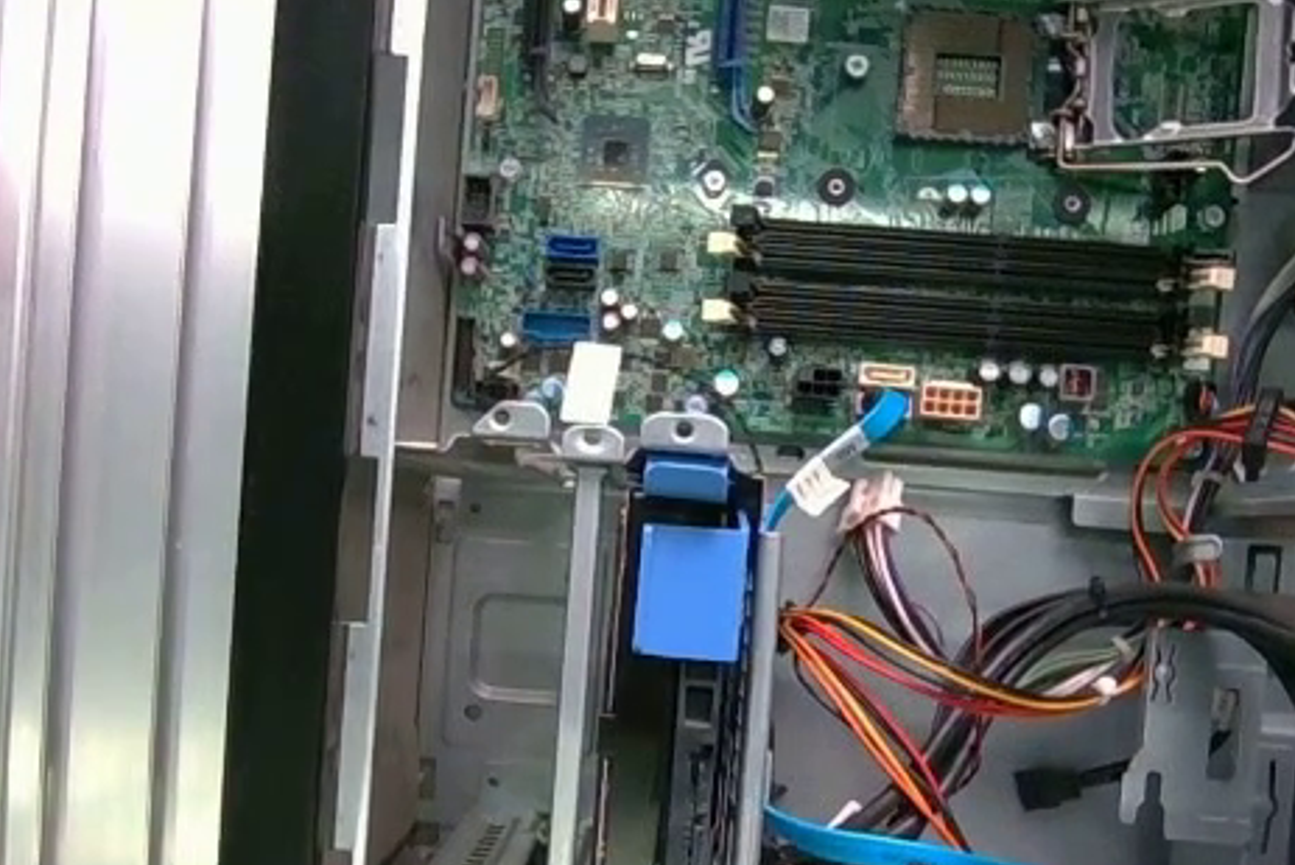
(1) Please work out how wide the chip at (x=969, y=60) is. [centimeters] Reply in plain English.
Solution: I'd estimate 3.9 centimetres.
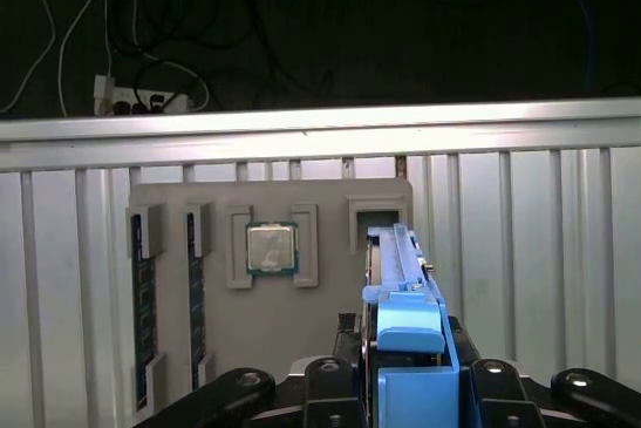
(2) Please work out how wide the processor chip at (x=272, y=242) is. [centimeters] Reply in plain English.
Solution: I'd estimate 3.5 centimetres.
